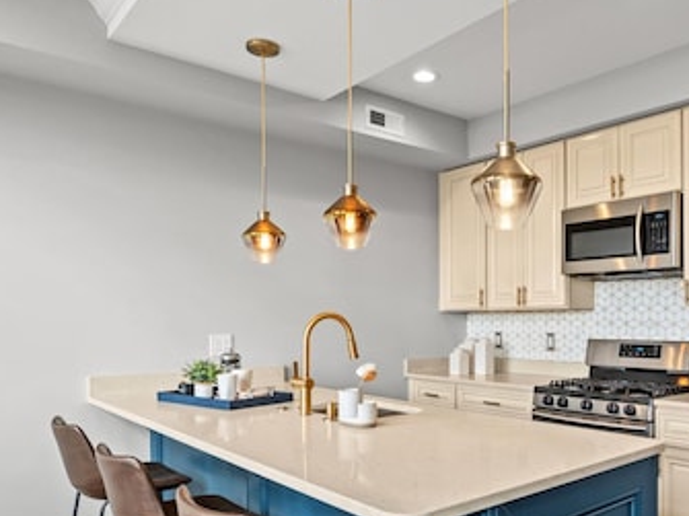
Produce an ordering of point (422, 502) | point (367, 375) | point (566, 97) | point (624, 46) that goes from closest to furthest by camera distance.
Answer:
point (422, 502) → point (367, 375) → point (624, 46) → point (566, 97)

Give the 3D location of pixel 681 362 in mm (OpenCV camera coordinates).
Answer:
(1958, 600, 3285)

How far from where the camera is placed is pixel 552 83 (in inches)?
146

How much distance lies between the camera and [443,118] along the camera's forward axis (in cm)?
438

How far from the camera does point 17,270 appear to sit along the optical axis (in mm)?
3323

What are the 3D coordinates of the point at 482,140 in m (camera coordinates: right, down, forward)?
(0.99, -0.82, 4.39)

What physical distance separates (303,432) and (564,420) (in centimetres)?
176

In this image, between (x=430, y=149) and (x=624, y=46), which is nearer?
(x=624, y=46)

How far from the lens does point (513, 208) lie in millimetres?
1786

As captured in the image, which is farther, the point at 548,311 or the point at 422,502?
the point at 548,311

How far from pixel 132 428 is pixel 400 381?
1.89 meters

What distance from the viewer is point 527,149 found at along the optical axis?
4147 millimetres

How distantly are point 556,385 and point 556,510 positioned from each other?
210 centimetres

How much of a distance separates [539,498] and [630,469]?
1.43 ft

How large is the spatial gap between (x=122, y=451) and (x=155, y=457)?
8.4 inches

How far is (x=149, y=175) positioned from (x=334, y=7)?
156 cm

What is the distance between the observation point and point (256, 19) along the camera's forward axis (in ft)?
9.38

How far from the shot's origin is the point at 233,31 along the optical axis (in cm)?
300

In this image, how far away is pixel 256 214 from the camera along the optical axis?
4.04 metres

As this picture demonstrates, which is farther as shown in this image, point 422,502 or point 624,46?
point 624,46

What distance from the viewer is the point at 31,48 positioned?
3049mm

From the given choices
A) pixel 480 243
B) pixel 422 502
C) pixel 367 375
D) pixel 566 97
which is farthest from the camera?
pixel 480 243

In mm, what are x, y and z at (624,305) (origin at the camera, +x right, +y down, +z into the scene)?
(1815, 299, 3764)
